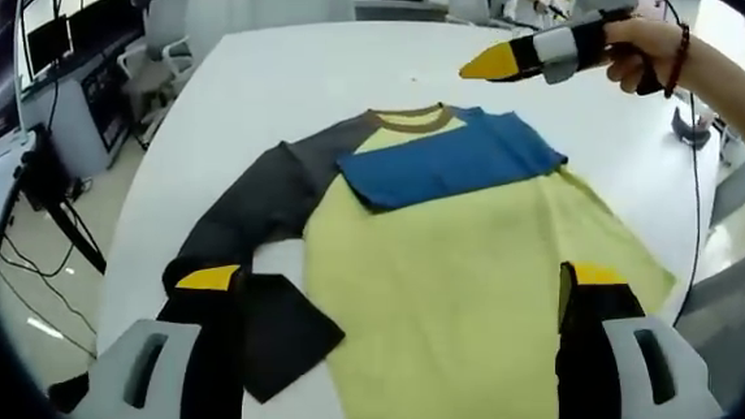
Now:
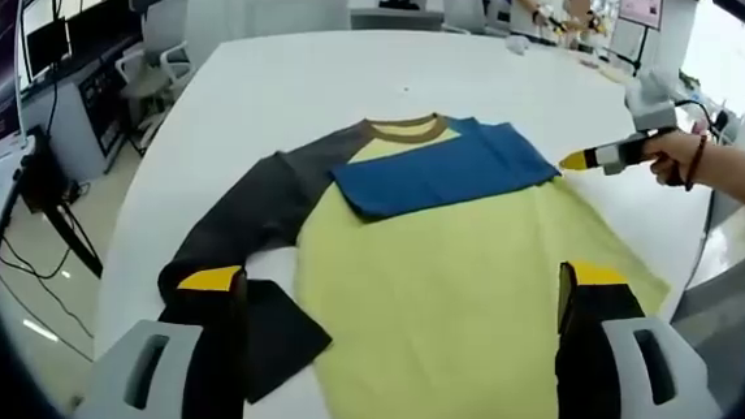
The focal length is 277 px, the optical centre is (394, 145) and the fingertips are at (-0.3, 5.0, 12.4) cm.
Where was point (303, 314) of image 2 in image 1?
[313, 309]
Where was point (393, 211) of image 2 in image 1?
[400, 202]
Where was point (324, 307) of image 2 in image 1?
[334, 301]
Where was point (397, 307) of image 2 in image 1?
[408, 300]
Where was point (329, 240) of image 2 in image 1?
[337, 232]
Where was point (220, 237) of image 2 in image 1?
[226, 229]
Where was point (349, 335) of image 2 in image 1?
[360, 329]
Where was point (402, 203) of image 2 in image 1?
[409, 194]
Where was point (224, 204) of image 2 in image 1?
[230, 196]
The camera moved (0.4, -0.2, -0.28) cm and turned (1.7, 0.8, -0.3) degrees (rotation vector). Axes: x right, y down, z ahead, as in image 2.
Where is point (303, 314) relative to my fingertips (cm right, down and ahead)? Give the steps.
In image 1: (313, 309)
Lens distortion: too large to triangulate
Depth: about 17.1 cm
Right of the camera: about -6.8 cm
Down from the camera: about 12.7 cm
From the fingertips = (right, down, depth) - fingertips = (-6.8, 12.7, 17.1) - (-0.3, 5.0, 12.4) = (-6.5, 7.7, 4.7) cm
Between the fingers? no
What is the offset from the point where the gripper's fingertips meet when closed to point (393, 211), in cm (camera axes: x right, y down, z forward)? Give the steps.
In image 1: (400, 202)
Lens distortion: small
Corrected for the turn = (400, 202) rotated by (-1.7, -0.8, 0.3) degrees = (396, 211)
Parallax in x = 396 - 393 = 3 px, too small to triangulate
Depth: about 27.3 cm
Right of the camera = (x - centre x) * depth / focal length = (393 - 394) * 27.3 / 277 = -0.1 cm
Down from the camera = (y - centre y) * depth / focal length = (211 - 145) * 27.3 / 277 = 6.5 cm
From the fingertips = (right, down, depth) - fingertips = (-0.1, 6.5, 27.3) - (-0.3, 5.0, 12.4) = (0.2, 1.5, 14.9) cm
Between the fingers? no
